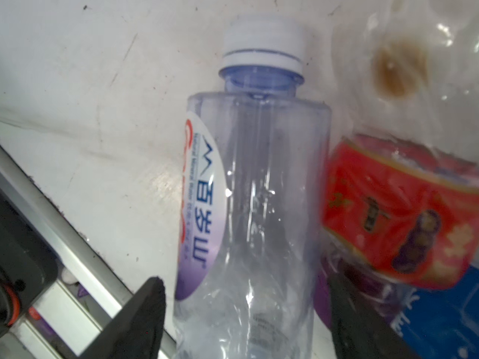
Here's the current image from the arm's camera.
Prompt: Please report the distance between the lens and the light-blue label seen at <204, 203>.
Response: Estimated at 3.1 inches.

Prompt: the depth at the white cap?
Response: Somewhere near 3.3 inches.

